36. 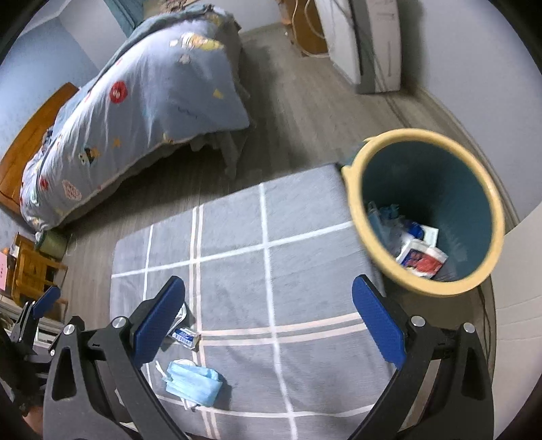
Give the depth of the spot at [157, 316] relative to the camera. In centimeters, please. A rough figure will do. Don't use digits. seven centimetres
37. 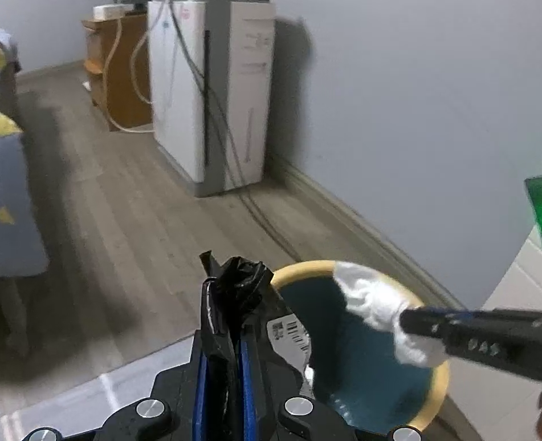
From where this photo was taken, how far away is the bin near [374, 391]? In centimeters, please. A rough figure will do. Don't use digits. fifty centimetres
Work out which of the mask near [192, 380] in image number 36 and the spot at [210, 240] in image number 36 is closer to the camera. the mask near [192, 380] in image number 36
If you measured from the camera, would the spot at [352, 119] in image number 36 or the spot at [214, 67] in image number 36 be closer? the spot at [214, 67] in image number 36
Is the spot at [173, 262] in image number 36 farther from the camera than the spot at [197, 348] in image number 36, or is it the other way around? the spot at [173, 262] in image number 36
